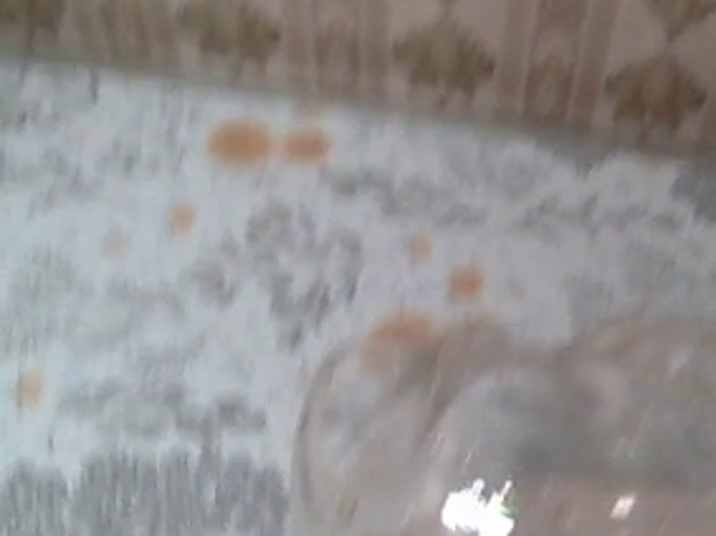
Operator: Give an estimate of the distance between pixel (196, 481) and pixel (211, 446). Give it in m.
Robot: About 0.020 m.
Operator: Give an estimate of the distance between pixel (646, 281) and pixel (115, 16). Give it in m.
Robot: About 0.388 m.
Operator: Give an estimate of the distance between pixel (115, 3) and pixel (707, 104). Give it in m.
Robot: About 0.393 m.
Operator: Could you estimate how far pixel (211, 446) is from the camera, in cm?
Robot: 52.0 cm, roughly.
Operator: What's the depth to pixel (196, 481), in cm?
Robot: Looks like 50.8 cm.
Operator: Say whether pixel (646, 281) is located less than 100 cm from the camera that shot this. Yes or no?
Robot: Yes
